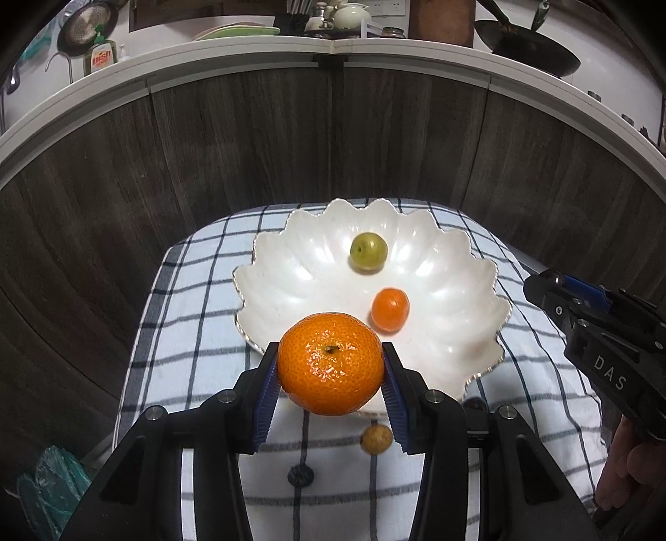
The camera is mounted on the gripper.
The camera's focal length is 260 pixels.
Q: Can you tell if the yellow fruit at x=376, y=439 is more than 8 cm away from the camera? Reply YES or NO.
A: YES
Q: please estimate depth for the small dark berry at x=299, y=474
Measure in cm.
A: roughly 16.3 cm
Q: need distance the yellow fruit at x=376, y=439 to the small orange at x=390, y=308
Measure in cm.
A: roughly 12.5 cm
